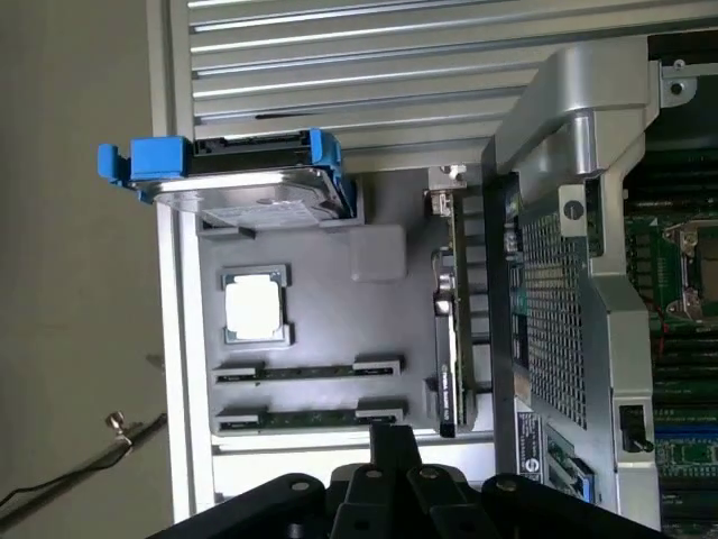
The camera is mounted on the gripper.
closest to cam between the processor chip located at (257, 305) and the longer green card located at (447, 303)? The longer green card.
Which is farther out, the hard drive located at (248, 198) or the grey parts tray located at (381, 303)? The grey parts tray.
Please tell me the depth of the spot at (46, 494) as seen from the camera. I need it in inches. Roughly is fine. Roughly 16 in.
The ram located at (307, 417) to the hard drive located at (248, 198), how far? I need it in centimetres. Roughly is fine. Roughly 19 cm.
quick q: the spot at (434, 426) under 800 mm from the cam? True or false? True.
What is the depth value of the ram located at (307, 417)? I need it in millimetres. Roughly 350 mm.
